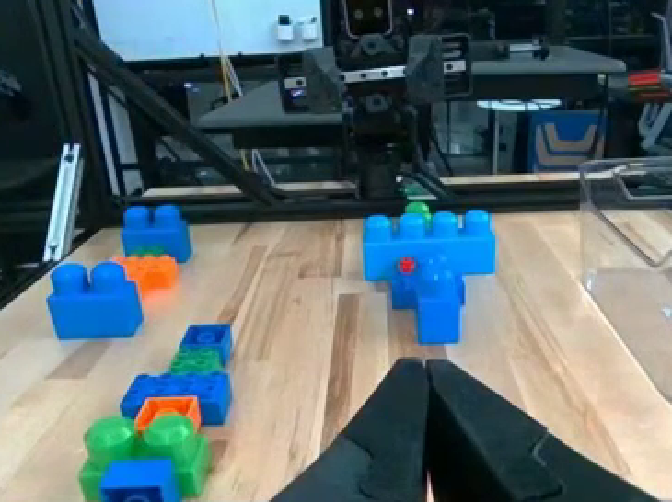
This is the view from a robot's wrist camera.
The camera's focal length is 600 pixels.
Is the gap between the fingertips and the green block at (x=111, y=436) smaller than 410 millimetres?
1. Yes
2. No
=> 1. Yes
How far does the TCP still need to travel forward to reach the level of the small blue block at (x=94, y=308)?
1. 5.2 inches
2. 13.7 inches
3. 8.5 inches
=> 2. 13.7 inches
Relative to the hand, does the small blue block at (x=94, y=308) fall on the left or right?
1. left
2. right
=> 1. left
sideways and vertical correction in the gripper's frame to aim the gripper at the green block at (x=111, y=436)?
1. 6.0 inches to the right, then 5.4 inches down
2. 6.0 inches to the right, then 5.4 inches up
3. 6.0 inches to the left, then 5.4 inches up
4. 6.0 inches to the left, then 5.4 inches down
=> 4. 6.0 inches to the left, then 5.4 inches down
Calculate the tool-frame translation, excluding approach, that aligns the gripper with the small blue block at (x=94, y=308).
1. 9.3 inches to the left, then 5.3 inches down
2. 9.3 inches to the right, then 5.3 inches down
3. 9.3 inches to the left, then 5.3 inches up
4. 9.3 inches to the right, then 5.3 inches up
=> 1. 9.3 inches to the left, then 5.3 inches down
